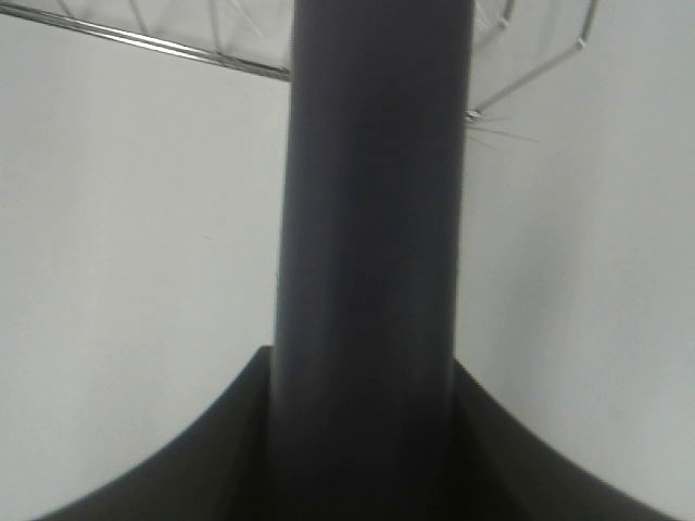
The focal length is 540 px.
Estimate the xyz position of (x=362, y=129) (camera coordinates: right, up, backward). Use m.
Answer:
(0.003, 0.022, -0.104)

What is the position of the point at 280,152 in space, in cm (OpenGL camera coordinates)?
(-3.8, 5.0, -30.6)

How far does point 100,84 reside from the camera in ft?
0.946

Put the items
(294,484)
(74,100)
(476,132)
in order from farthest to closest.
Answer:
1. (476,132)
2. (74,100)
3. (294,484)

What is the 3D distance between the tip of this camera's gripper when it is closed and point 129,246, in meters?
0.208

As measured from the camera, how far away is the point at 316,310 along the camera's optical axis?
102 mm

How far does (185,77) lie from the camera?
0.297 m

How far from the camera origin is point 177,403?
0.296 metres

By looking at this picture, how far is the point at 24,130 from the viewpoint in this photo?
0.281 metres

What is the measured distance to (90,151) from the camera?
0.287 m

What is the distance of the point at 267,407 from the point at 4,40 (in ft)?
0.917

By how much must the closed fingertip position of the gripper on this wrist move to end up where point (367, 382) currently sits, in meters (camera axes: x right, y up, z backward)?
(0.003, 0.006, 0.022)

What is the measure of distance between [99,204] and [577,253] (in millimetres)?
278

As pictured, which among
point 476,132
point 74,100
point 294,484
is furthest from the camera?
point 476,132

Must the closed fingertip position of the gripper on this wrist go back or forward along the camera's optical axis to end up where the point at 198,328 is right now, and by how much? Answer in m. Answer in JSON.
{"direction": "forward", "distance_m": 0.177}

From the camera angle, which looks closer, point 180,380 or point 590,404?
point 180,380

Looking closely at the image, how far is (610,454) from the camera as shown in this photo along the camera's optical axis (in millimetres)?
342

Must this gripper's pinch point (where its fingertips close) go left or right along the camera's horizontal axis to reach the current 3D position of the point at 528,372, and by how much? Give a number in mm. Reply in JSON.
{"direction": "right", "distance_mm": 109}

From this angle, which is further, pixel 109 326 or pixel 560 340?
pixel 560 340

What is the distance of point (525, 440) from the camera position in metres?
0.081

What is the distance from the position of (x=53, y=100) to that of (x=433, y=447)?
27.9 centimetres

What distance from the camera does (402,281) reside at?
0.102 meters

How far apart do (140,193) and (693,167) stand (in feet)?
1.101

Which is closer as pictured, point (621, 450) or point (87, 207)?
point (87, 207)

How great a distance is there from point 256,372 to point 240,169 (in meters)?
0.215

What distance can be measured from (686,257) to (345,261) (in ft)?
1.077

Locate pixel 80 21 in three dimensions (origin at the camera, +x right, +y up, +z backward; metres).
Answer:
(-0.139, 0.115, -0.286)
